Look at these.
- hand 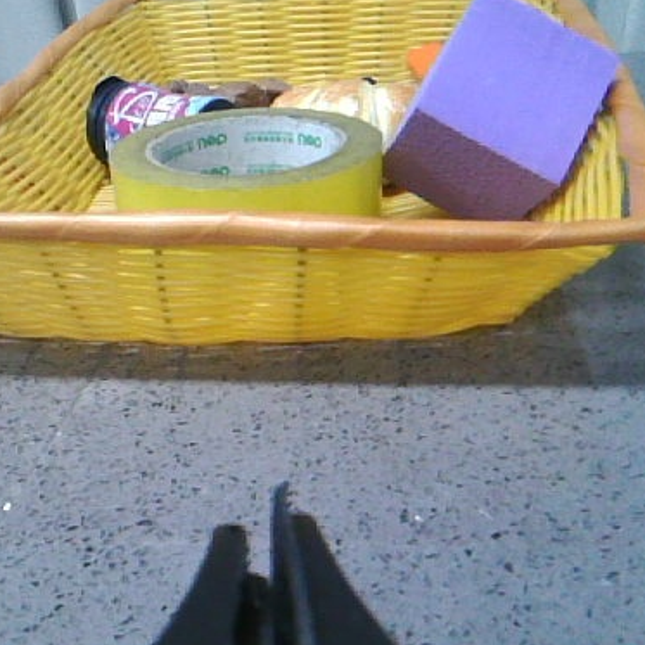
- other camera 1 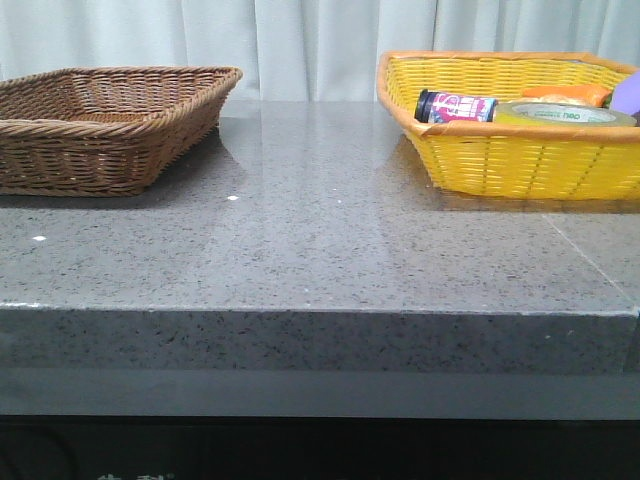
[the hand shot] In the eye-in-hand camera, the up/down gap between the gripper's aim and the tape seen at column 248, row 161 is 1.6 centimetres up.
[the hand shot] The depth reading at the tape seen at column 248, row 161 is 39.1 centimetres.
